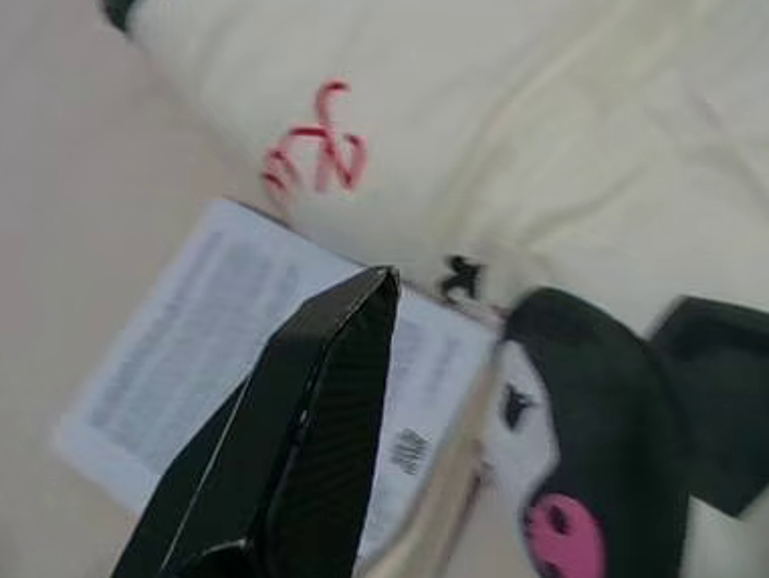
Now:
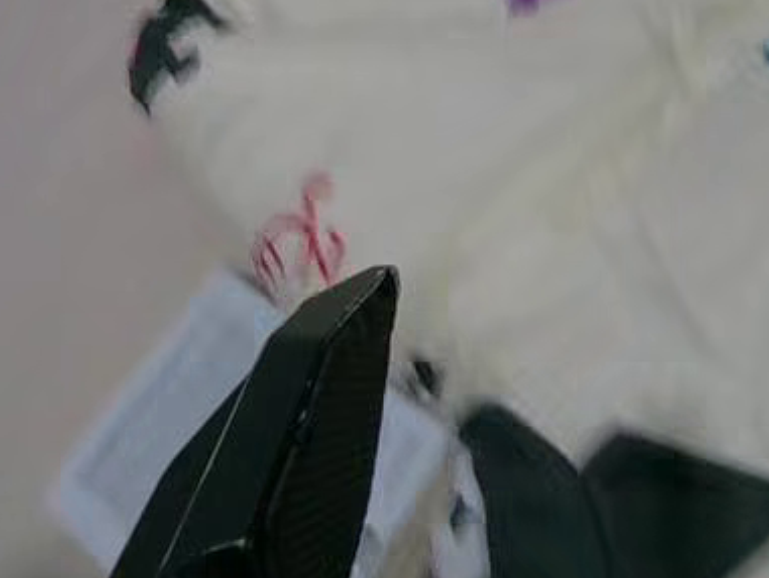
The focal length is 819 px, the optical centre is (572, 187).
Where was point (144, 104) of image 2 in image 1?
[121, 22]
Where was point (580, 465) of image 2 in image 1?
[647, 338]
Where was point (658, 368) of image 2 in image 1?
[724, 234]
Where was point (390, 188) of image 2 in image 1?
[411, 84]
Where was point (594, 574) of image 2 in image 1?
[675, 443]
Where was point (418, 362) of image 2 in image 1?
[454, 259]
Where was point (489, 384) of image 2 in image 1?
[538, 270]
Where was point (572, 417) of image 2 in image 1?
[634, 291]
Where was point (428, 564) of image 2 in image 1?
[480, 462]
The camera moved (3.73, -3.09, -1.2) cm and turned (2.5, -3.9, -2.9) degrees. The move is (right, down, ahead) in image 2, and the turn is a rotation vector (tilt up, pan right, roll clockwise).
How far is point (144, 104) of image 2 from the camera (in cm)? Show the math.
Match in image 1: (121, 22)
Lens distortion: small
With the camera's turn undone = (121, 22) rotated by (-2.5, 3.9, 2.9) degrees = (202, 44)
Parallax in y = 44 - 104 = -60 px
Pixels from centre = 44 - 187 = -143 px
Depth = (focal length × move down - pixels from centre × move ahead) / parallax = (819 × (-3.09) - (-143) × (-1.2)) / (-60) = (-2530.71 - 171.6) / (-60) = -2702.31 / (-60) = 45.0 cm
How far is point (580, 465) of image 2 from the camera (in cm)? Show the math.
Match in image 1: (647, 338)
Lens distortion: small
With the camera's turn undone = (647, 338) rotated by (-2.5, 3.9, 2.9) degrees = (696, 382)
Parallax in x = 696 - 580 = 116 px
Pixels from centre = 696 - 572 = 124 px
Depth = (focal length × move right - pixels from centre × move ahead) / parallax = (819 × 3.73 - 124 × (-1.2)) / 116 = (3054.87 - (-148.8)) / 116 = 3203.67 / 116 = 27.6 cm
